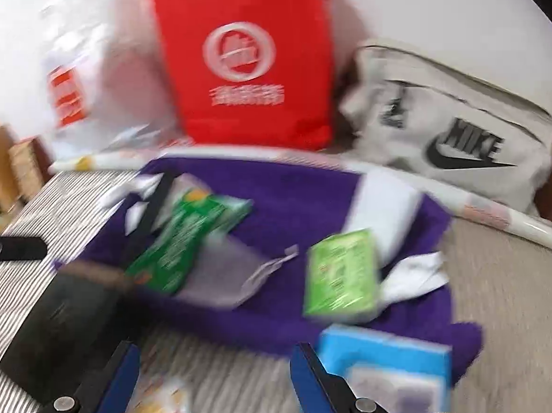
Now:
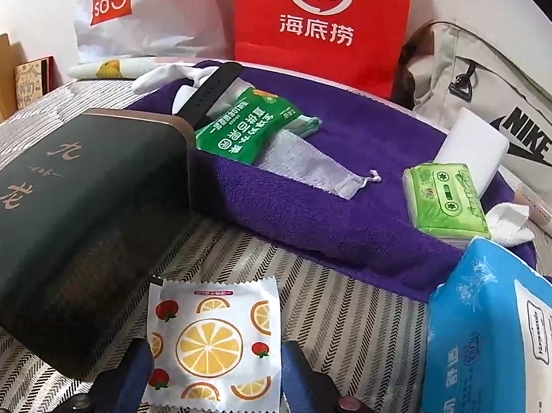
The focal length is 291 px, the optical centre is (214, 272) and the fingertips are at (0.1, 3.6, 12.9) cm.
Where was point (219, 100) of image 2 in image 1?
[159, 214]
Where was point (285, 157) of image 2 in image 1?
[207, 263]
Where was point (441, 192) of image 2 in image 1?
[334, 270]
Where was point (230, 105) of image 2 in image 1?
[168, 218]
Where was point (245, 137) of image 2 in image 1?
[178, 250]
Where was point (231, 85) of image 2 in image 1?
[169, 194]
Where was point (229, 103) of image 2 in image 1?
[168, 215]
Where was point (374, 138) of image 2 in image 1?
[301, 204]
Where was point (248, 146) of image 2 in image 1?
[183, 256]
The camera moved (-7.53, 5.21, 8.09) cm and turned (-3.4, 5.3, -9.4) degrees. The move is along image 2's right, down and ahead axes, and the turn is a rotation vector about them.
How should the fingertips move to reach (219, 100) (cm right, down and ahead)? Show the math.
In image 1: (159, 214)
Lens distortion: too large to triangulate
Estimated depth ≈ 20.4 cm
Right of the camera ≈ 0.4 cm
Down from the camera ≈ -13.9 cm
From the fingertips = (right, down, depth) − fingertips = (0.4, -13.9, 20.4) − (0.1, 3.6, 12.9) = (0.3, -17.5, 7.5) cm
Would closing now pinch that exact spot? no
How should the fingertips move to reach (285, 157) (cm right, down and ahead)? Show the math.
In image 1: (207, 263)
Lens distortion: small
With the camera's turn undone = (207, 263) rotated by (3.4, -5.3, 9.4) degrees = (183, 242)
Parallax in x = 183 − 285 = -102 px
Pixels from centre = 183 − 214 = -31 px
Depth = (focal length × move right − pixels from centre × move ahead) ÷ parallax = (291 × (-7.53) − (-31) × 8.09) ÷ (-102) = (-2191.23 − (-250.79)) ÷ (-102) = -1940.44 ÷ (-102) = 19.0 cm
Right of the camera ≈ 5.0 cm
Down from the camera ≈ -8.2 cm
From the fingertips = (right, down, depth) − fingertips = (5.0, -8.2, 19.0) − (0.1, 3.6, 12.9) = (4.9, -11.8, 6.1) cm
Would closing now pinch that exact spot? no
